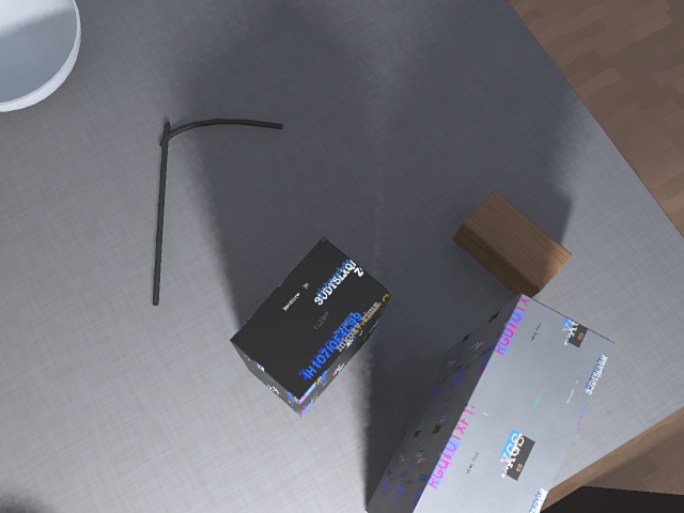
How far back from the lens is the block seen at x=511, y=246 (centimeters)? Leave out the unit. 61.1
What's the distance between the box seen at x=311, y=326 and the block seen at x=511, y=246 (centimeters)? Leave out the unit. 23.3
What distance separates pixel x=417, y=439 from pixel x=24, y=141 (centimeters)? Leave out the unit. 47.8
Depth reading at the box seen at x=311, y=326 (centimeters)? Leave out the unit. 46.2
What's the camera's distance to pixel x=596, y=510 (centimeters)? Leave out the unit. 110.3
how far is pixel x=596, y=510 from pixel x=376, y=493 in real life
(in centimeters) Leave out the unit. 68.1
